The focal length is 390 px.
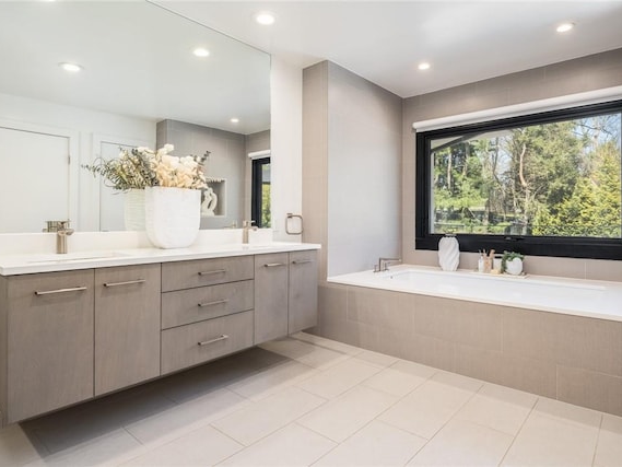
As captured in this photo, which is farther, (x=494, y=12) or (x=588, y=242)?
(x=588, y=242)

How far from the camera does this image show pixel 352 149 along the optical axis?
337 centimetres

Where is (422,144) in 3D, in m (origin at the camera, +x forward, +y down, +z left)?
(3.98, -0.92, -1.16)

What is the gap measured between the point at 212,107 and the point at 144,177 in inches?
31.5

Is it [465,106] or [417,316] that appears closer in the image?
[417,316]

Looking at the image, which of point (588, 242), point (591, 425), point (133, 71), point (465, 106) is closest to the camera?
point (591, 425)

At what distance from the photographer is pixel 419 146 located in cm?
399

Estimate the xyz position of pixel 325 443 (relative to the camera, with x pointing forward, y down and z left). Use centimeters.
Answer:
(171, 93, -6)

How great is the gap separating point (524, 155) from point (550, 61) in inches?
30.4

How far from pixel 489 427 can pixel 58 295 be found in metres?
2.01

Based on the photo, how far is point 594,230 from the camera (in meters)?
3.05

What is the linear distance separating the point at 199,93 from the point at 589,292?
125 inches

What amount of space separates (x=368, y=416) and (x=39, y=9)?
263 centimetres

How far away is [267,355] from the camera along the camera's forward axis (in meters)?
2.83

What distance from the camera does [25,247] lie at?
1940 mm

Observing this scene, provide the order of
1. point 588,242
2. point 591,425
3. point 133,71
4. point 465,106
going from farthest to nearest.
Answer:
point 465,106, point 588,242, point 133,71, point 591,425

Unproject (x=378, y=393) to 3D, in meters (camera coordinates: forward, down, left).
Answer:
(2.22, 0.92, -0.39)

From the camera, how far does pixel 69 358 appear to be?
5.21 feet

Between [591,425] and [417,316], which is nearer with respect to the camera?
[591,425]

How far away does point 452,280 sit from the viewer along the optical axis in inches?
140

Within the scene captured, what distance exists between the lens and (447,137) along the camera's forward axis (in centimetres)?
385

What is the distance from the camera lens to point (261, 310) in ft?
7.86

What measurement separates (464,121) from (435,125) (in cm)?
27
